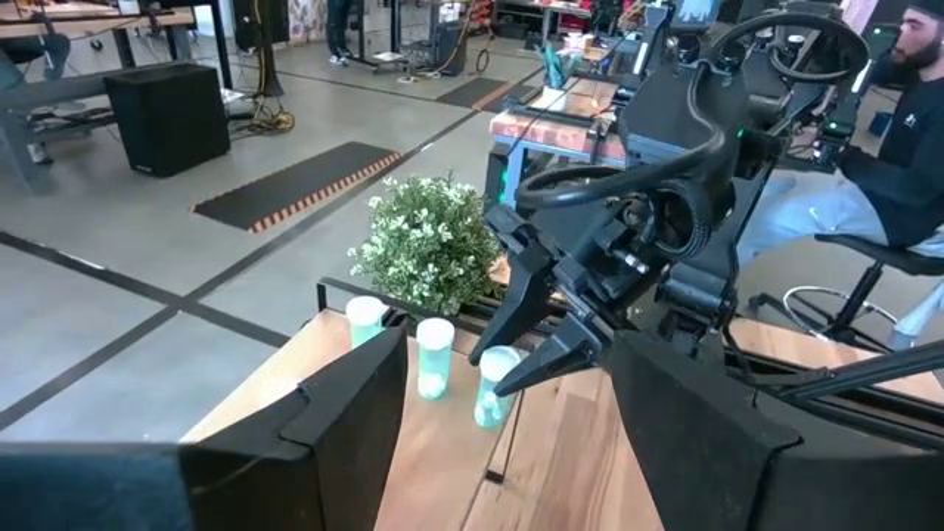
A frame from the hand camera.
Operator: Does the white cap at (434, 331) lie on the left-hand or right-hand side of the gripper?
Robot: left
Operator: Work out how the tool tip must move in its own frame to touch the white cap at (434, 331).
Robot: 0.040 m left, 0.105 m down and 0.214 m forward
